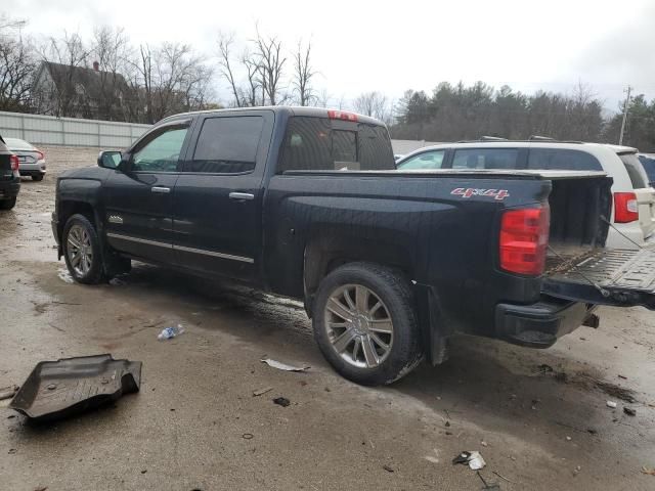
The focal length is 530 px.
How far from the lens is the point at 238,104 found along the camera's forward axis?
59406 mm

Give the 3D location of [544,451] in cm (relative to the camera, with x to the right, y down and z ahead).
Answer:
(127, 120, 306)

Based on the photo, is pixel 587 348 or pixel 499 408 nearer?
pixel 499 408

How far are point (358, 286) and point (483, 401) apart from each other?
1.19 meters

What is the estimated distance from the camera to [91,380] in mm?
3529

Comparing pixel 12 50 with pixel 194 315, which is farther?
pixel 12 50

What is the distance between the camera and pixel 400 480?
2727 mm

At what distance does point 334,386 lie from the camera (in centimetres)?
378

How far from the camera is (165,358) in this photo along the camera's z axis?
4152mm

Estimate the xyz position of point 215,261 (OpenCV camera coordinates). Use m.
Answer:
(-1.01, 0.14, 4.73)

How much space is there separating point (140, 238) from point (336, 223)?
8.57 ft

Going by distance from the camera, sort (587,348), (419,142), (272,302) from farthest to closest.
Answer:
(419,142) → (272,302) → (587,348)

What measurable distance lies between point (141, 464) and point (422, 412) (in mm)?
1740

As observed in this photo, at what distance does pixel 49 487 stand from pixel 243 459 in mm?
944

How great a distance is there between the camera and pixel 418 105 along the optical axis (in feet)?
220

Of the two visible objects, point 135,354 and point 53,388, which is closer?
point 53,388

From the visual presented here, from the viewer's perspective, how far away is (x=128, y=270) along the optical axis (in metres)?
6.37

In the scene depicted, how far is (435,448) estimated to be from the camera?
3.03 m

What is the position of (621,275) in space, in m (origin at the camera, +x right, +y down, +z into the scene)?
(1.82, 0.19, 3.25)

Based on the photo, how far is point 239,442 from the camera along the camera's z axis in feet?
9.89

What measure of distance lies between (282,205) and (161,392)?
5.34 feet

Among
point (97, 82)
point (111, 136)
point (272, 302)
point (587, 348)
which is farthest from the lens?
point (97, 82)

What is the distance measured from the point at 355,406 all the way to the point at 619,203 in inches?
142
